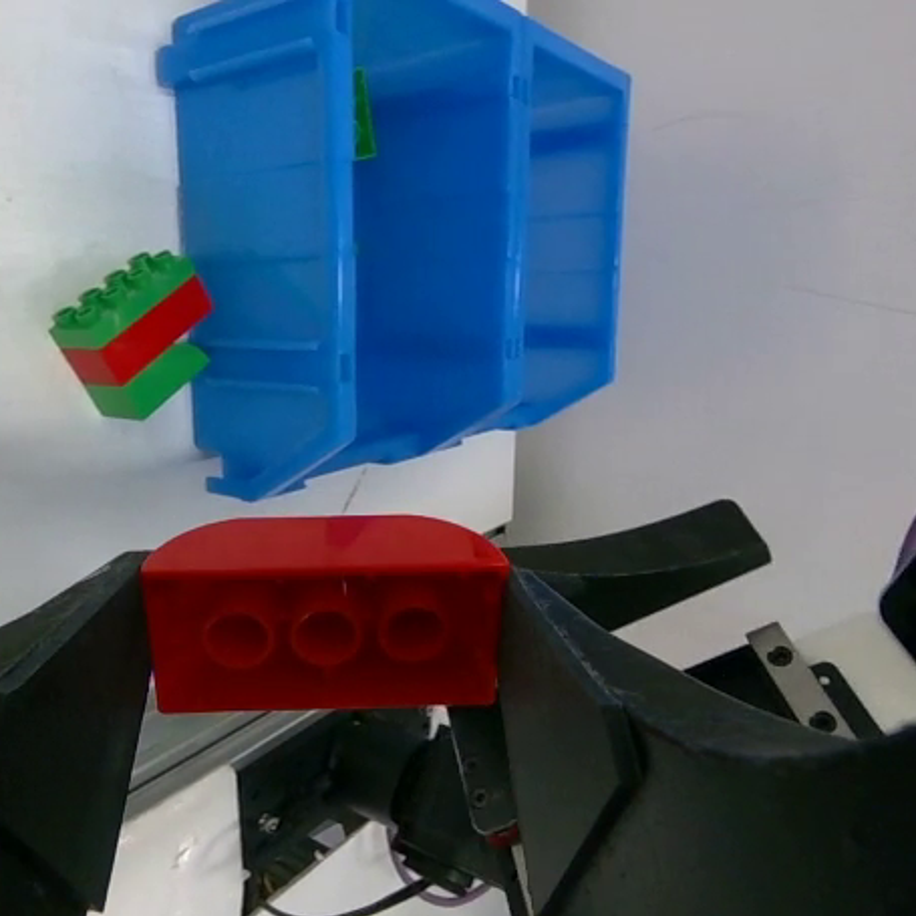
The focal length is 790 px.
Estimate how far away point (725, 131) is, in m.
0.585
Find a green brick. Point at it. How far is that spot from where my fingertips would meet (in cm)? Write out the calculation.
Where the fingertips would meet: at (324, 579), depth ≈ 14.9 cm
Green brick: at (139, 286), depth ≈ 34.5 cm
Forward = object depth - fingertip depth = 34.5 - 14.9 = 19.6 cm
Right of the fingertips ≈ -8.8 cm
Down from the fingertips ≈ -10.6 cm
Total distance = √(forward² + right² + down²) = √(19.6² + (-8.8)² + (-10.6)²) = 24.0 cm
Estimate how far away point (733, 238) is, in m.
0.596
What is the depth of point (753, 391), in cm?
60.8
